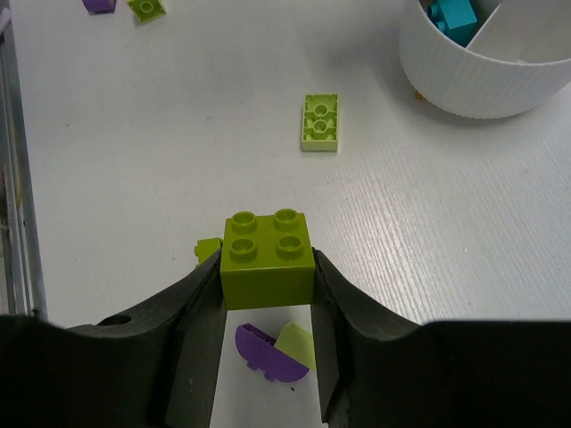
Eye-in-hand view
**Question:** How far from the table seen at [161, 152] is the lime green brick seen at [268, 258], in inches? Leave out the unit.
**Answer:** 10.7

**Question:** The surface at [368, 44] — depth, in inches? Leave out the unit.
**Answer:** 13.6

**Question:** Is the lime green brick seen at [268, 258] farther from the camera than the table seen at [161, 152], or is it the other way around?
**Answer:** table

